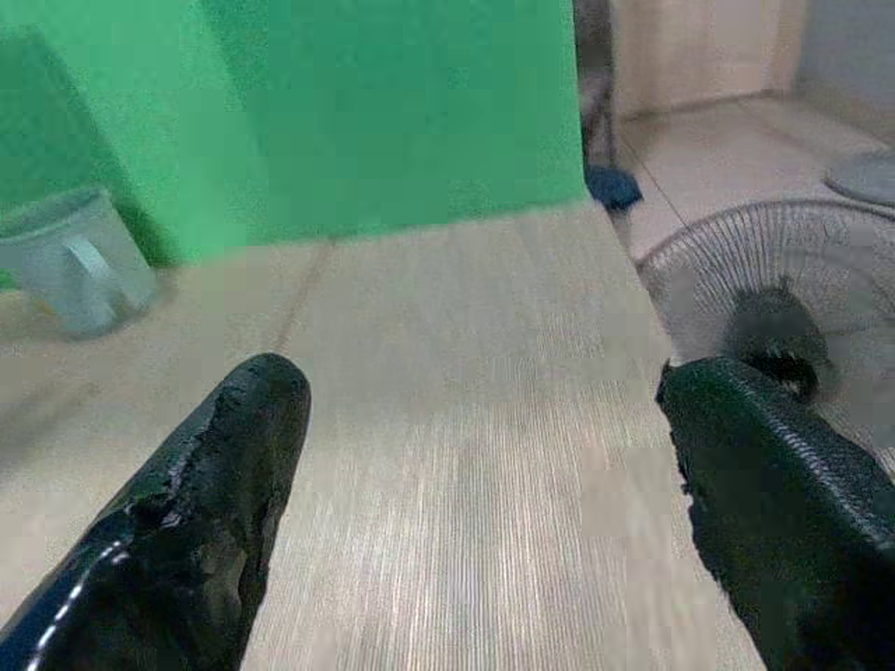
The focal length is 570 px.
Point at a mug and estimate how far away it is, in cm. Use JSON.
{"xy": [70, 257], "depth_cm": 39.1}
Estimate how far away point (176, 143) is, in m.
0.42
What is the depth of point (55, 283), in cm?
39.0
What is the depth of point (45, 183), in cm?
45.1
